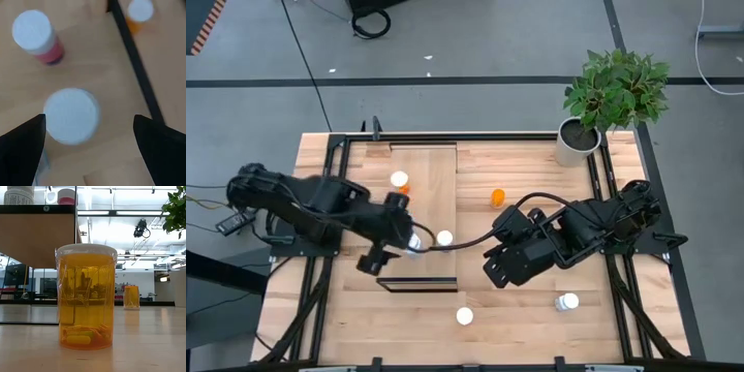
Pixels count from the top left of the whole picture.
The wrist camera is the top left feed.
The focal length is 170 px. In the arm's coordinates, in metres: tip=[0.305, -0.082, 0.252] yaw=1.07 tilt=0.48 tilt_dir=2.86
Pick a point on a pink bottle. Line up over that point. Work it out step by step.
Pink bottle: at (38, 35)
Spot straight below the gripper: (93, 122)
Error right in the picture ≈ -0.051 m
Error up in the picture ≈ 0.079 m
Picture right, in the arm's axes = (cos(yaw), sin(yaw)) = (cos(1.07), sin(1.07)) = (0.480, 0.877)
Picture up, in the arm's axes = (-sin(yaw), cos(yaw)) = (-0.877, 0.480)
Move = error right × picture right + error up × picture up = -0.051 × (0.480, 0.877) + 0.079 × (-0.877, 0.480) = (-0.094, -0.007) m
Target = tip + move = (0.305, -0.082) + (-0.094, -0.007) = (0.211, -0.089) m
Length of the move = √((-0.094)² + (-0.007)²) = 0.094 m
Already lined up (within 0.02 m)? 0.094 ≥ 0.02, so no
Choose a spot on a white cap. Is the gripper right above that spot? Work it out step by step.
White cap: at (71, 114)
Spot straight below the gripper: (93, 122)
Error right in the picture ≈ -0.017 m
Error up in the picture ≈ 0.006 m
Picture right, in the arm's axes = (cos(yaw), sin(yaw)) = (cos(1.07), sin(1.07)) = (0.480, 0.877)
Picture up, in the arm's axes = (-sin(yaw), cos(yaw)) = (-0.877, 0.480)
Move = error right × picture right + error up × picture up = -0.017 × (0.480, 0.877) + 0.006 × (-0.877, 0.480) = (-0.013, -0.012) m
Target = tip + move = (0.305, -0.082) + (-0.013, -0.012) = (0.292, -0.094) m
Length of the move = √((-0.013)² + (-0.012)²) = 0.018 m
Lined up (within 0.02 m)? 0.018 < 0.02, so yes
